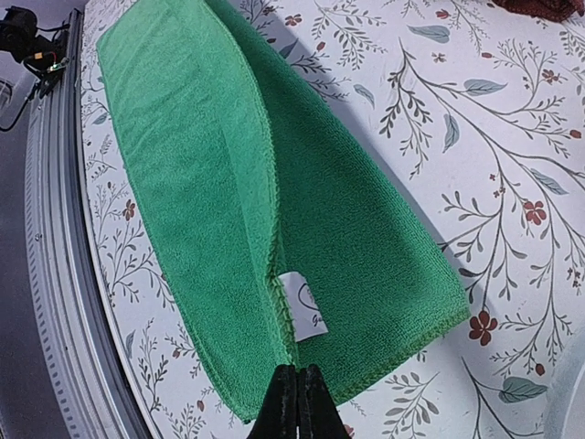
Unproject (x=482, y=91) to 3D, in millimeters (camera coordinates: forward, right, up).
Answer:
(173, 128, 85)

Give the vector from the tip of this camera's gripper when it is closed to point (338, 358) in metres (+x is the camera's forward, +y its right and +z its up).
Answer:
(0.056, 0.022, -0.021)

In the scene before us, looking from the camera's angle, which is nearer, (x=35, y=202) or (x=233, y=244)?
(x=233, y=244)

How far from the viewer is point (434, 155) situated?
17.8 cm

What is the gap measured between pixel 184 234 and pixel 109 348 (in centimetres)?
15.4

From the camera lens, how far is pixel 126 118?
0.952ft

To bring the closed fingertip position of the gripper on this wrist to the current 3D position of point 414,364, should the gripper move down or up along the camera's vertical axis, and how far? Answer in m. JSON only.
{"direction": "down", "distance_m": 0.032}

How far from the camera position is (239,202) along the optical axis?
215 mm

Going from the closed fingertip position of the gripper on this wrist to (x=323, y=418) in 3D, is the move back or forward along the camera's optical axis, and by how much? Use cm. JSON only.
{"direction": "back", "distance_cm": 3.1}

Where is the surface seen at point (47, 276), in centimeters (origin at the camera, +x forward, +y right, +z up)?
(29.4, -30.1, -7.2)

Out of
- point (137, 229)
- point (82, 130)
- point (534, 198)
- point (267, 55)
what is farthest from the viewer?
point (82, 130)

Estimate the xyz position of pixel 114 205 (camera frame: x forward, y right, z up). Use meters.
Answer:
(0.270, -0.175, 0.012)

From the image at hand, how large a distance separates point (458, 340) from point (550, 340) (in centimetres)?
6.1

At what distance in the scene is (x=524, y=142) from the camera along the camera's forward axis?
0.158m

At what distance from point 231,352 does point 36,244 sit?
33.4 centimetres

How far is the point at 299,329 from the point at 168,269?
15.8 centimetres

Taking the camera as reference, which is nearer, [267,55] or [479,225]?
[479,225]

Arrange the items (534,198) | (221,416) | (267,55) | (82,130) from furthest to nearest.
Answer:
(82,130) → (267,55) → (221,416) → (534,198)

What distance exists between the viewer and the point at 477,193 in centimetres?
16.4

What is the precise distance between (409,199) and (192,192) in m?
0.158

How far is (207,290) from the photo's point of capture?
0.209 m

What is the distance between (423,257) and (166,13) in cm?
38.8

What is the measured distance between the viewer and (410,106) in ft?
0.621

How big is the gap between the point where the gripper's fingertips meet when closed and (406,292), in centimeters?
8.7

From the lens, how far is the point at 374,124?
19.6 centimetres

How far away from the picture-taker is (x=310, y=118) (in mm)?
198

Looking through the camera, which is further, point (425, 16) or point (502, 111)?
point (425, 16)
